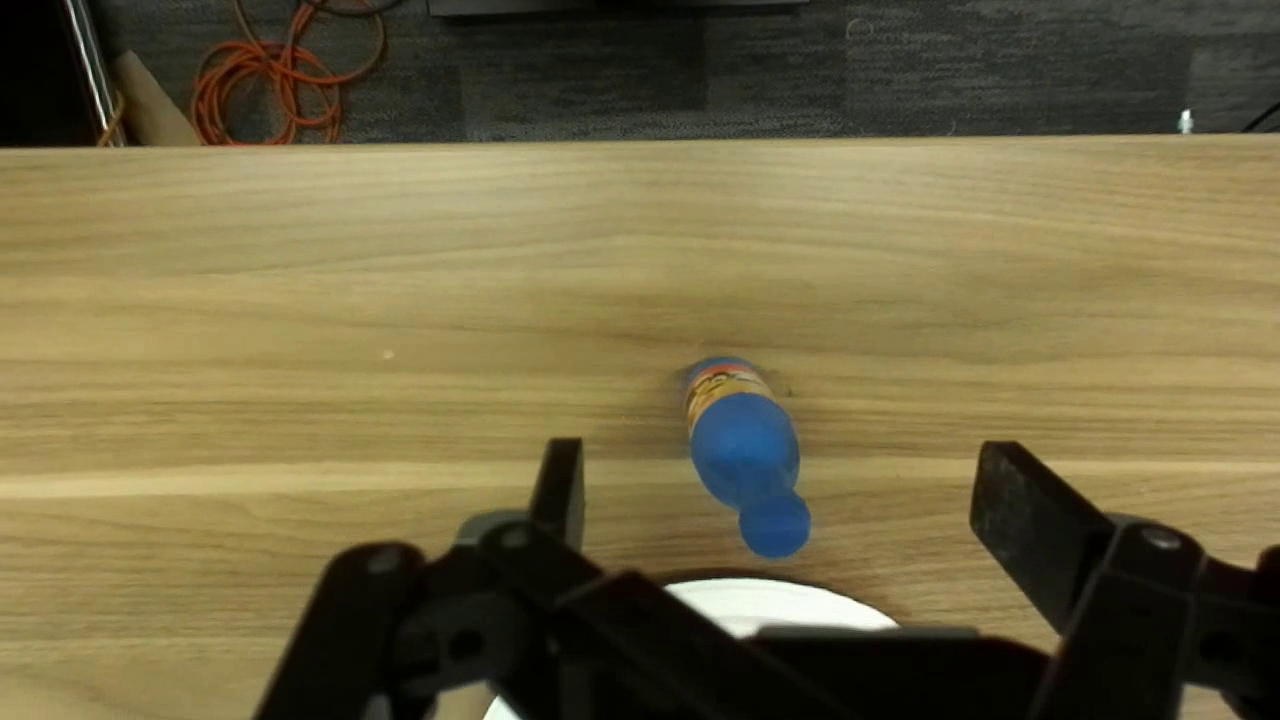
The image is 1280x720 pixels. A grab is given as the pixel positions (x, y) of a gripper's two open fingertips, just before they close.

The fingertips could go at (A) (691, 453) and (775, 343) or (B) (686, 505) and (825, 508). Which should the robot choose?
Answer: B

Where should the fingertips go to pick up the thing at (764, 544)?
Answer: [[683, 497], [820, 440]]

